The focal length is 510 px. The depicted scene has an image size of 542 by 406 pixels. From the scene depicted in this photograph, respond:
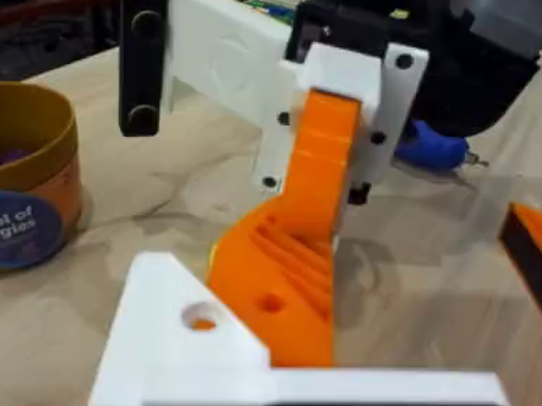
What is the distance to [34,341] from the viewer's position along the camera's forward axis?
0.34 meters

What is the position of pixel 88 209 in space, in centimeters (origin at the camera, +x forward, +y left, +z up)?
(45.4, 16.3, -0.6)

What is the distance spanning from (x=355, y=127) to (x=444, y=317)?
0.23 m

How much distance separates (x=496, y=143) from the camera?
0.58m

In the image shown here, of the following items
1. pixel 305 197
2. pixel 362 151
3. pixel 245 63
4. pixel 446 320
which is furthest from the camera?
pixel 446 320

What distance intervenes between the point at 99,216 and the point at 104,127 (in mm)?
164

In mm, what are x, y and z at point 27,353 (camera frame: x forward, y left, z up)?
(335, 160, -99)

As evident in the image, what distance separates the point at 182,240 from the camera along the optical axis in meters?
0.43

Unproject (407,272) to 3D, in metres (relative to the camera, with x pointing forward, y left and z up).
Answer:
(0.405, -0.108, -0.055)

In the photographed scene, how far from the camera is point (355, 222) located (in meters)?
0.45

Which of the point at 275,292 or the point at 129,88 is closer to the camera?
the point at 275,292

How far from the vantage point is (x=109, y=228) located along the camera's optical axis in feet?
1.43

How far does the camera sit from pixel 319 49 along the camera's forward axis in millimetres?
231

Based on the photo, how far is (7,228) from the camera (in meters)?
0.35

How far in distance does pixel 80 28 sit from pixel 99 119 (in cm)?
344.7

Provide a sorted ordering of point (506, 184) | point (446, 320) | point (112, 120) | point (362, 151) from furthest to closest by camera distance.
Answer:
point (112, 120)
point (506, 184)
point (446, 320)
point (362, 151)

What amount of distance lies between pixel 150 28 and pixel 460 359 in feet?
0.97

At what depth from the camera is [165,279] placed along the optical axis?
140 millimetres

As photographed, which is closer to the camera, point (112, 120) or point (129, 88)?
point (129, 88)

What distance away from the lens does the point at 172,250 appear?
416 mm

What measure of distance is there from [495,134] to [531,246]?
0.45 m

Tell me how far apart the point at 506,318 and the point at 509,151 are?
25.5 centimetres

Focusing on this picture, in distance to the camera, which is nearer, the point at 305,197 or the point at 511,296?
the point at 305,197
